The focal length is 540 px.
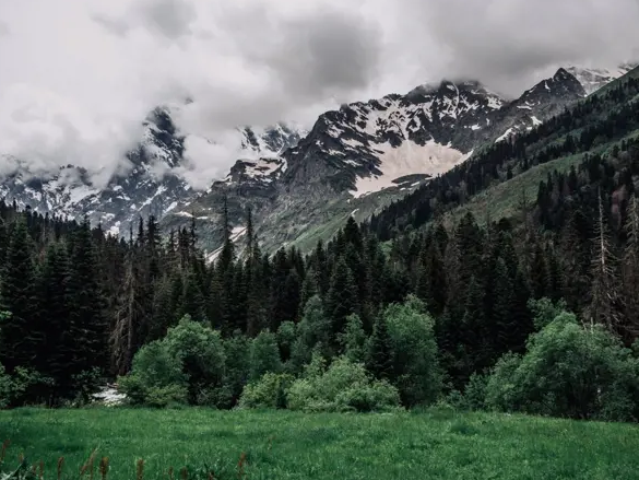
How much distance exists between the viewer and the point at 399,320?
6447 cm

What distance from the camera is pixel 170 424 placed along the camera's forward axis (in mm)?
23771

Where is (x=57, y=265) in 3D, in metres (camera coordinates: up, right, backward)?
(-2.56, -26.69, -54.90)

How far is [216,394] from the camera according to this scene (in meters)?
61.0

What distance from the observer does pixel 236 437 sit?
19896mm

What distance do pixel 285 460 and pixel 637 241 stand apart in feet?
184

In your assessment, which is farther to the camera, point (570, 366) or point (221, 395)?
point (221, 395)

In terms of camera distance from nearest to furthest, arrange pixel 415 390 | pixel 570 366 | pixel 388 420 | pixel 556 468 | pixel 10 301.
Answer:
pixel 556 468 < pixel 388 420 < pixel 570 366 < pixel 10 301 < pixel 415 390

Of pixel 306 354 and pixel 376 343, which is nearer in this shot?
pixel 376 343

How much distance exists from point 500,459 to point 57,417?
2128 cm

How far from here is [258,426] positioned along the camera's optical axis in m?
22.5

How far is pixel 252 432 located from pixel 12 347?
3851cm

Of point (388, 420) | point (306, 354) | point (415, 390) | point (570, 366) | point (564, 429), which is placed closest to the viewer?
point (564, 429)

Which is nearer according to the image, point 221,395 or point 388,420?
point 388,420

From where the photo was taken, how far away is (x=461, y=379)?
77.6 metres

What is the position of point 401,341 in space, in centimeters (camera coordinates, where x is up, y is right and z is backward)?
(-1188, 958, -6262)

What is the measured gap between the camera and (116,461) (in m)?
15.0

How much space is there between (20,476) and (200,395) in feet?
177

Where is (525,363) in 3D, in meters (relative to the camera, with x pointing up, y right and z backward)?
(-10.40, 17.39, -45.02)

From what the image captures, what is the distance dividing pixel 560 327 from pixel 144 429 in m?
37.2

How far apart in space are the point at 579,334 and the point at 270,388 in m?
26.5

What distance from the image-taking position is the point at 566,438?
57.3 ft

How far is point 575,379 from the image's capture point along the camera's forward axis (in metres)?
42.9
